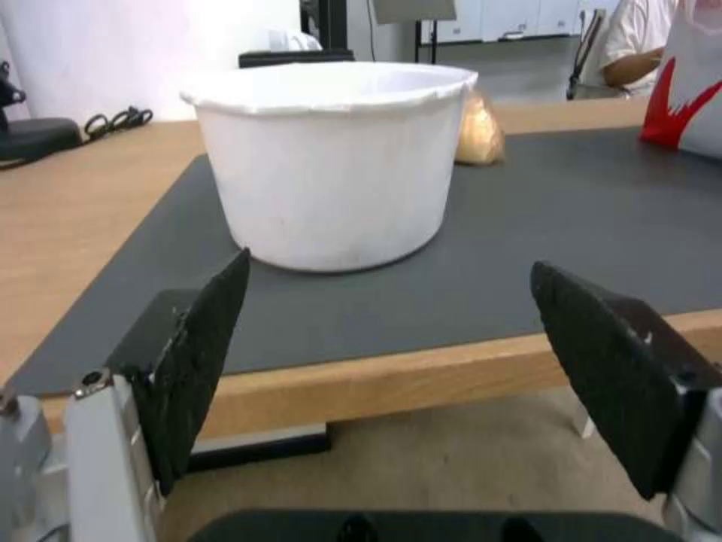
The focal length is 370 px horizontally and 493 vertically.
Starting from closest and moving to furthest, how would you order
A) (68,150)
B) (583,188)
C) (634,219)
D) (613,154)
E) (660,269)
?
(660,269) → (634,219) → (583,188) → (613,154) → (68,150)

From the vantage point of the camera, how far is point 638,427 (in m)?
0.081

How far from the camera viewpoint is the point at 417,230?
0.268 m

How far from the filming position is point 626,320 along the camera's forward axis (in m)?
0.088

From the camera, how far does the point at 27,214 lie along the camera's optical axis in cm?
36.5

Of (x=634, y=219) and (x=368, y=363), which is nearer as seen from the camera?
(x=368, y=363)

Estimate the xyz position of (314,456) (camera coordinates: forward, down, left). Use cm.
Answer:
(111.3, 42.6, 13.9)

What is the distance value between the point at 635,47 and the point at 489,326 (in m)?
2.248

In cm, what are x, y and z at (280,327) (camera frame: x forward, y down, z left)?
(21.9, 2.6, 4.7)

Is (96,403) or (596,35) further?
(596,35)

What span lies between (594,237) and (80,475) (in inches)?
13.20

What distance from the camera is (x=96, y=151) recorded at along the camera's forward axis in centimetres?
55.8

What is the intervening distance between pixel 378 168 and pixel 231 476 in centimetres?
106.8

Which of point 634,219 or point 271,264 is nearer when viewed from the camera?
point 271,264

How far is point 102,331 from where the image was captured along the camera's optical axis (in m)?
0.217

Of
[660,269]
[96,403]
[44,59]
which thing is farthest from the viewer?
[44,59]

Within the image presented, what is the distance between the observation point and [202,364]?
9.7 cm

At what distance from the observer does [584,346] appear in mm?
100

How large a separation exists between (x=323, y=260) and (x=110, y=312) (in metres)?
0.137

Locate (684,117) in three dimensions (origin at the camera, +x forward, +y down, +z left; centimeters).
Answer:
(46.3, -14.6, -41.4)

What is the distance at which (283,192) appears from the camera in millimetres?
228

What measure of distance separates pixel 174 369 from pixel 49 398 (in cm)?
15.2

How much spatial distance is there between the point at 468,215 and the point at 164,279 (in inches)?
9.95
